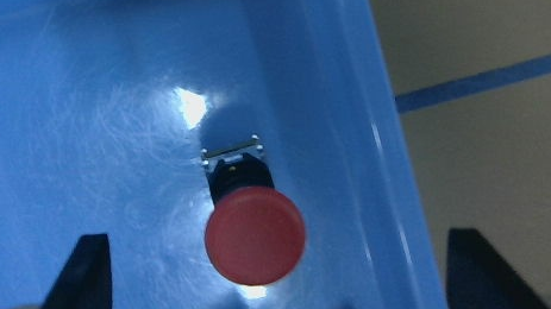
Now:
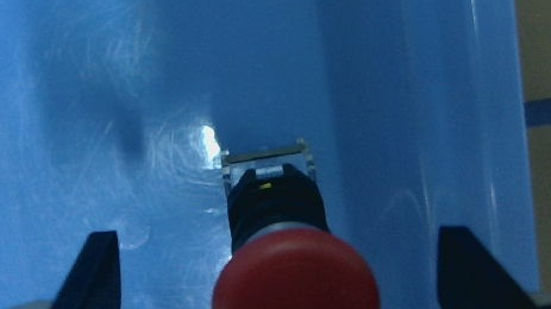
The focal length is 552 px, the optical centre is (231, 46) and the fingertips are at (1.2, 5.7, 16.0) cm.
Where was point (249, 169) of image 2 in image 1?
[220, 159]
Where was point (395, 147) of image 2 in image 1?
[319, 133]
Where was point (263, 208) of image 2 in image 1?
[231, 182]
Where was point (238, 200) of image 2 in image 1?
[215, 181]
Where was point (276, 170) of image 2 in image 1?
[238, 157]
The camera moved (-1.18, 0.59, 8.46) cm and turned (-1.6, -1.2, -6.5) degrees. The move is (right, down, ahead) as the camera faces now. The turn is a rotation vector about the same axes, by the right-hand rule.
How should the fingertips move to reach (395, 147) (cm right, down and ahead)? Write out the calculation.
In image 1: (319, 133)
Lens distortion: small
Without the rotation = (319, 133) rotated by (1.6, 1.2, 6.5) degrees = (321, 128)
Disparity in x = 321 - 395 = -74 px
Pixels from centre = 321 - 231 = 90 px
Depth = (focal length · move right - pixels from centre · move ahead) / disparity = (552 · (-1.18) - 90 · 8.46) / (-74) = (-651.36 - 761.4) / (-74) = -1412.76 / (-74) = 19.1 cm
Right of the camera = (x - centre x) · depth / focal length = (395 - 231) · 19.1 / 552 = 5.7 cm
Down from the camera = (y - centre y) · depth / focal length = (147 - 46) · 19.1 / 552 = 3.5 cm
From the fingertips = (right, down, depth) - fingertips = (5.7, 3.5, 19.1) - (1.2, 5.7, 16.0) = (4.5, -2.2, 3.1) cm
Would closing now pinch that exact spot? no
